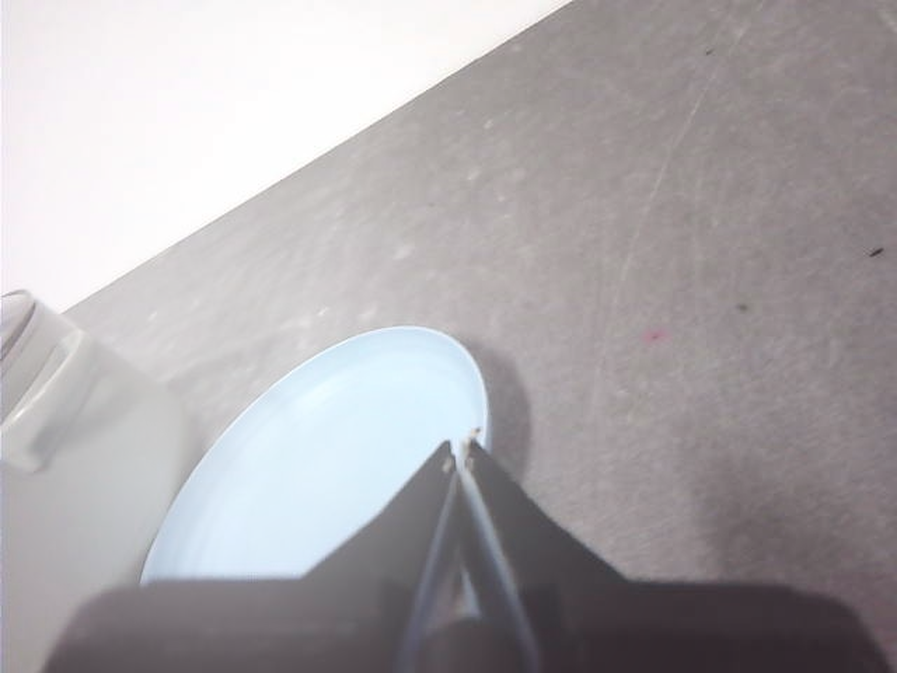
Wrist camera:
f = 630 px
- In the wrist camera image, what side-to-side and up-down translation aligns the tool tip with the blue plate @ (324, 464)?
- 7.2 centimetres left, 11.6 centimetres down
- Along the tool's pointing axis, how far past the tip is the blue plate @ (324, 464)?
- 17.7 centimetres
